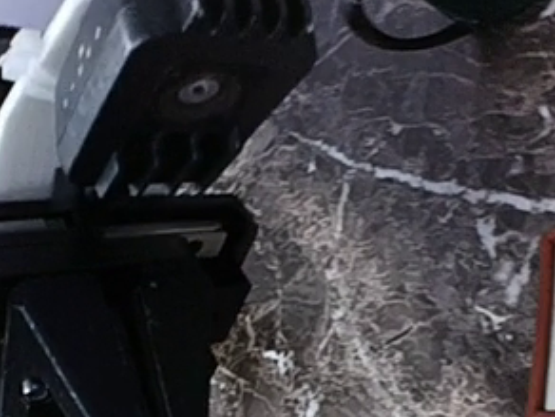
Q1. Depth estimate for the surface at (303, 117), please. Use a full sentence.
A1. The surface at (303, 117) sits 0.423 m from the camera.

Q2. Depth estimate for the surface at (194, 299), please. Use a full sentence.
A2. The surface at (194, 299) sits 0.153 m from the camera.

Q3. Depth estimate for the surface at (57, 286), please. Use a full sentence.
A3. The surface at (57, 286) sits 0.137 m from the camera.

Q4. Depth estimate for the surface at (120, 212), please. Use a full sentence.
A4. The surface at (120, 212) sits 0.161 m from the camera.

